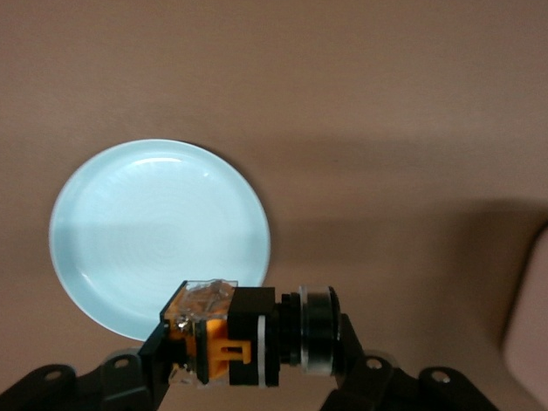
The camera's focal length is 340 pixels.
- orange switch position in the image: column 244, row 337
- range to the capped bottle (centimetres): No capped bottle in this image.
